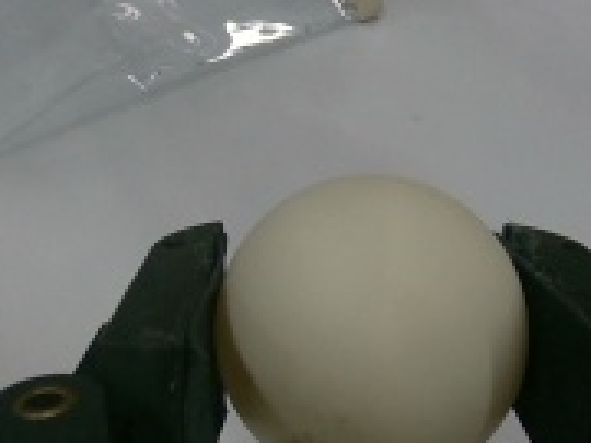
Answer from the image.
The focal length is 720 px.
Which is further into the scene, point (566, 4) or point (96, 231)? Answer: point (566, 4)
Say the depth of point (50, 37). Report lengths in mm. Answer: ~259 mm
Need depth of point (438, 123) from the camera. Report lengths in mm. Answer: ~259 mm
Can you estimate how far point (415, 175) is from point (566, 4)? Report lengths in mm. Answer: ~111 mm
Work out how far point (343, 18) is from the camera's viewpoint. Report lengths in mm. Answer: ~278 mm
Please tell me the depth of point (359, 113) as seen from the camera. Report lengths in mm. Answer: ~257 mm
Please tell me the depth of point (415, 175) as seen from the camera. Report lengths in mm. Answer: ~247 mm
